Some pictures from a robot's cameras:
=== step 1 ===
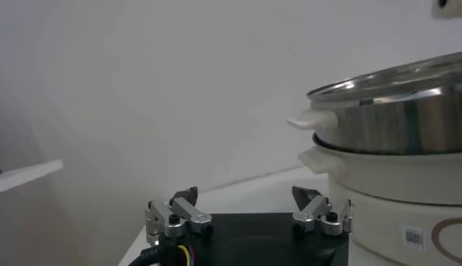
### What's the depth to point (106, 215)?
70.6 centimetres

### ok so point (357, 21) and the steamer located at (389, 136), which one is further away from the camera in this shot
point (357, 21)

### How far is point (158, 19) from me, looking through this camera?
60.2 centimetres

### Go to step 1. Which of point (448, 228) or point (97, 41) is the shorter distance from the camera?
point (448, 228)

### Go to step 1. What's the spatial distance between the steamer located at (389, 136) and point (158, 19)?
58.7 centimetres

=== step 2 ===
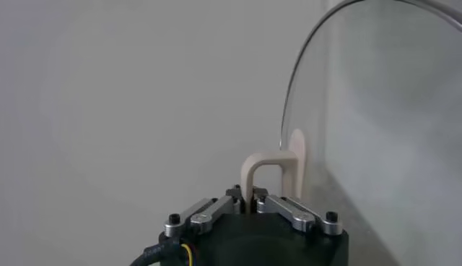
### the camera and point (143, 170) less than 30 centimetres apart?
no

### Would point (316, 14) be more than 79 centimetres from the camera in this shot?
no

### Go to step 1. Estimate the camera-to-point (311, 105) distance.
33.2 centimetres

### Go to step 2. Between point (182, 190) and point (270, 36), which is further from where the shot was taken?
point (182, 190)

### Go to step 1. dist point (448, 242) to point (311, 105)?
20.5 centimetres

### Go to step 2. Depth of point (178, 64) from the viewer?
52.9 centimetres

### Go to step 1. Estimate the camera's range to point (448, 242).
23.3 centimetres

